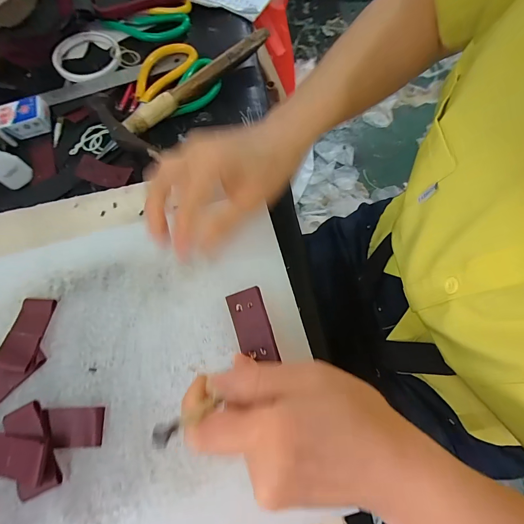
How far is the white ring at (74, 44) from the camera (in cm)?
42.8
